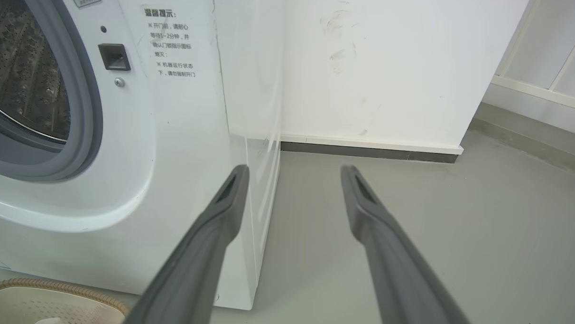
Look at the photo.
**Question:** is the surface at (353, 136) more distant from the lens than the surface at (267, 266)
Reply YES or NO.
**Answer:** YES

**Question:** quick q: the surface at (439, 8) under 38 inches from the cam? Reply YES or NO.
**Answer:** YES

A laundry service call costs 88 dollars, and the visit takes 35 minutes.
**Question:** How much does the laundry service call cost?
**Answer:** 88 dollars

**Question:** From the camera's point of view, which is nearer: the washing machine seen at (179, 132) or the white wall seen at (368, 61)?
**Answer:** the washing machine

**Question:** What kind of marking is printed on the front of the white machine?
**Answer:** Dark Chinese text

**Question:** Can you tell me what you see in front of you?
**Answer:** I see the front corner of a white washing machine with its round door open, part of a basket at the bottom left, a grey floor and pale walls, with my two gripper fingers reaching in.

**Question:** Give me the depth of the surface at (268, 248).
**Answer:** 23.6 inches

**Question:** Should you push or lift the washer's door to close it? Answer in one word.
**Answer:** Push

